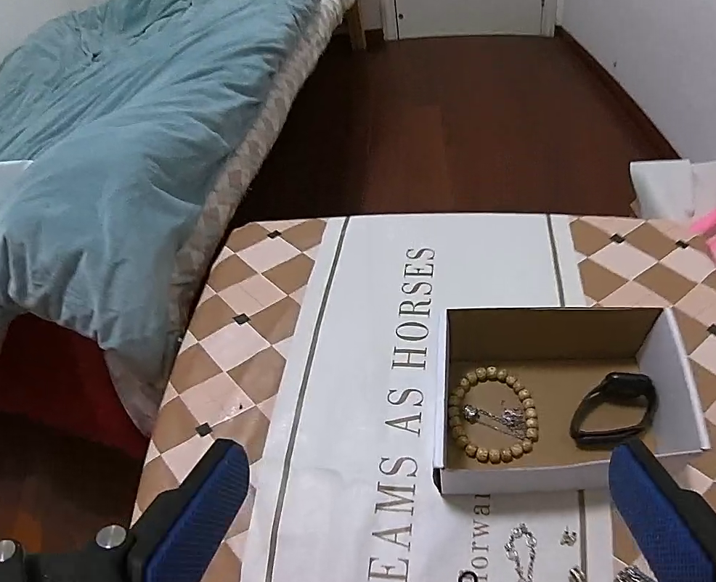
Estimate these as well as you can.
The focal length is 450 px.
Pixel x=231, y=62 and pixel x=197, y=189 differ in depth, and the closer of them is pixel x=197, y=189.
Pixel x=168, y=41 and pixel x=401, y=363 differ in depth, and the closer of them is pixel x=401, y=363.
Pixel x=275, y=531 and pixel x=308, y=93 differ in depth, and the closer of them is pixel x=275, y=531.
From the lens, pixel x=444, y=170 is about 130.3 centimeters away.
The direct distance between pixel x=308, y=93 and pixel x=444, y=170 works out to 88.3 centimeters.
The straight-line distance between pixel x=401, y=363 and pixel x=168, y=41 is 103.5 centimeters.
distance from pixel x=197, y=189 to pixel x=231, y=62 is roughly 28.6 centimeters
